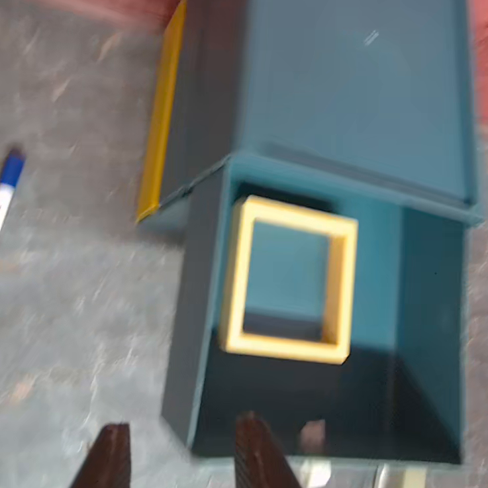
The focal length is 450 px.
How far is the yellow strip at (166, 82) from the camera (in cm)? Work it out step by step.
Real size ~ 20.1 cm
Endpoints: (146, 216), (179, 2)
Apparent size = sqrt((179 - 146)**2 + (216 - 2)**2) = 217 px
Distance = focal length * real size / apparent size = 450 * 20.1 / 217 = 41.7 cm
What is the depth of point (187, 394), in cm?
23.7
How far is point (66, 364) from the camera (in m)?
0.40
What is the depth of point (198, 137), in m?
0.30
